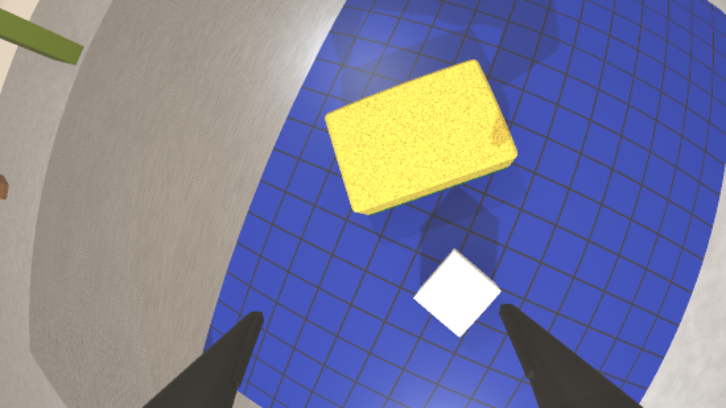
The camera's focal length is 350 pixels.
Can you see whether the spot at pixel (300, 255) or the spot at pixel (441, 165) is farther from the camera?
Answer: The spot at pixel (300, 255) sits farther back.
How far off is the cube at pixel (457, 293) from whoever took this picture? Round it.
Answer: Somewhere near 17 cm.
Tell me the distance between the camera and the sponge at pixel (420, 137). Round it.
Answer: The sponge at pixel (420, 137) sits about 18 cm away.
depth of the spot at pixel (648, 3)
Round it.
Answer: It's about 18 cm away.
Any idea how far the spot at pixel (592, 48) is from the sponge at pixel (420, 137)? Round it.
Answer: Somewhere around 15 cm.
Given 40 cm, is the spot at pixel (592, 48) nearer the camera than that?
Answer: yes
